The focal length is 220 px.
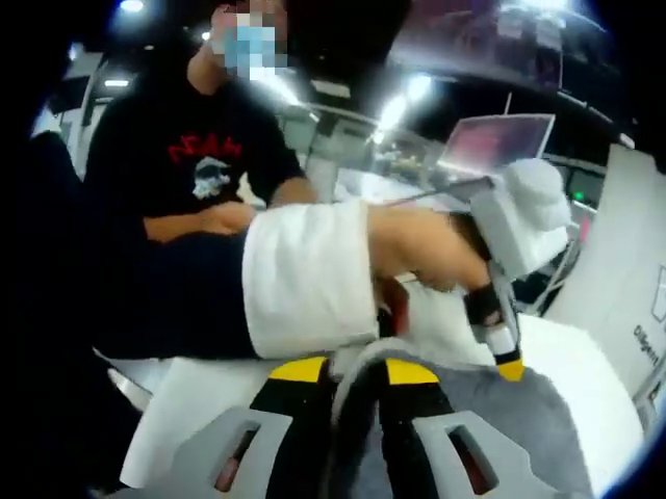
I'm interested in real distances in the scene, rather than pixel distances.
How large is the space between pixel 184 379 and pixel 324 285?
0.448 ft

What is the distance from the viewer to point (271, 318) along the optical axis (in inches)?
5.05

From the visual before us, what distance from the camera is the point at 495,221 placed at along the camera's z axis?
12.8 centimetres

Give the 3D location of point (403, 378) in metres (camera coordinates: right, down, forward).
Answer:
(0.025, 0.053, 0.086)

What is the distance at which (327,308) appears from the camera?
0.419ft

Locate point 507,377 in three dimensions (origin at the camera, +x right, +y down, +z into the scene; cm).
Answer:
(15.1, 11.1, 14.4)

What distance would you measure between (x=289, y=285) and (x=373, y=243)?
0.218ft

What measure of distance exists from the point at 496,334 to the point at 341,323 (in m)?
0.124

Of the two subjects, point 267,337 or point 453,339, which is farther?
point 453,339

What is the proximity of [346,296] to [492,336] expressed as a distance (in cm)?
12.4

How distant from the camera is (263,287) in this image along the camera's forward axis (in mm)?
128

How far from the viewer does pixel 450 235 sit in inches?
5.80

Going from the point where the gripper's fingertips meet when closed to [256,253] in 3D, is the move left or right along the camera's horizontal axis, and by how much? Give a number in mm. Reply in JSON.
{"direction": "left", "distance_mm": 68}

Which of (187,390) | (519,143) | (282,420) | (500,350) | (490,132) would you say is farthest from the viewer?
(490,132)

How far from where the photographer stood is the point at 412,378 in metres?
0.086

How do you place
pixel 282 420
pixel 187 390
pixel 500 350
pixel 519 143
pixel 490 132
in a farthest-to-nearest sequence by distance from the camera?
pixel 490 132 → pixel 519 143 → pixel 500 350 → pixel 187 390 → pixel 282 420

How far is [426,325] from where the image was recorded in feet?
0.904

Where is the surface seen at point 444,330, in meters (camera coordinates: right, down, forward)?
(0.138, 0.099, 0.278)

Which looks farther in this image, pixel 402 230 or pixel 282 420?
pixel 402 230

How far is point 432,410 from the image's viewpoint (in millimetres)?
65

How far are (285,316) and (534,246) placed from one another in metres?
0.175

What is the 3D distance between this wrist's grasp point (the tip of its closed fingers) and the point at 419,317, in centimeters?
18.8

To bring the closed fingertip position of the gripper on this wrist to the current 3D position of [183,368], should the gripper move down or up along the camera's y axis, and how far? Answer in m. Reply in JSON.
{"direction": "down", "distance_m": 0.032}

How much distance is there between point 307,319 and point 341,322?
2.1 cm

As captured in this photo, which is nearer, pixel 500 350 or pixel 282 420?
pixel 282 420

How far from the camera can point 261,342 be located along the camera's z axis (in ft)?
0.427

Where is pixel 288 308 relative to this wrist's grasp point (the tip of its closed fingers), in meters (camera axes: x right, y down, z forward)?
(-0.046, -0.026, 0.000)
